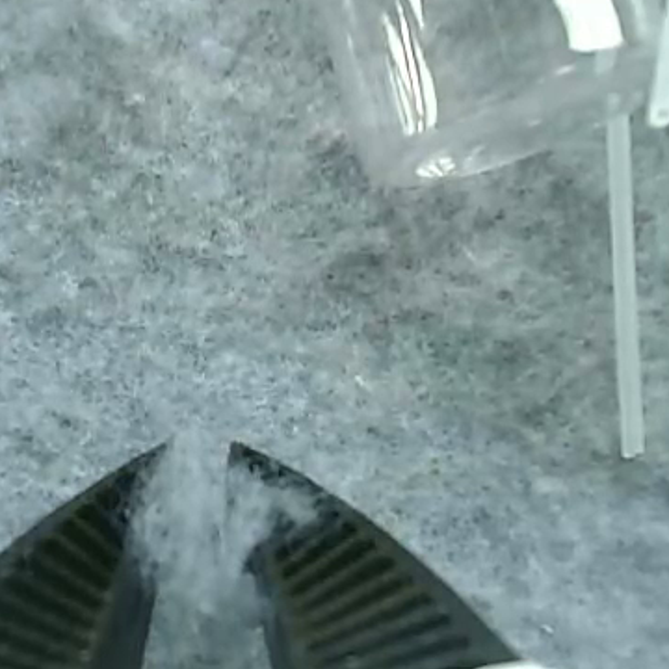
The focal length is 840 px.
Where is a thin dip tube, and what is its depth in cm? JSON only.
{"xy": [625, 272], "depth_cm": 13.5}
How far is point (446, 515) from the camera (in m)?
0.134
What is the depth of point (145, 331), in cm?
13.8
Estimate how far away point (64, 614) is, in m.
0.099
